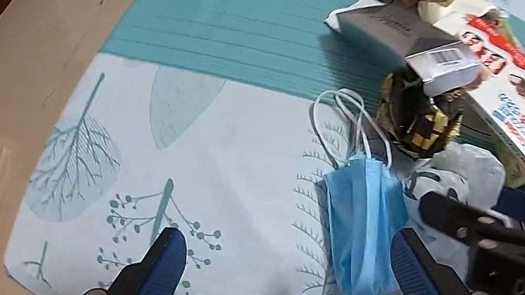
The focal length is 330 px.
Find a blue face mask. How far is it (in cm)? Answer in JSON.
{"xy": [365, 224], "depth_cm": 17.4}
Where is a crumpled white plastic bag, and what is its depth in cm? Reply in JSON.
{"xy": [465, 172], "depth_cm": 17.2}
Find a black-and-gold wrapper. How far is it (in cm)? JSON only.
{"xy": [423, 119], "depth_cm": 18.7}
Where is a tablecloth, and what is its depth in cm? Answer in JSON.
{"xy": [181, 161], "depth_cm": 21.6}
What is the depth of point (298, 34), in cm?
26.8
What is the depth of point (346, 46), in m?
0.268
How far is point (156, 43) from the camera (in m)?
0.255
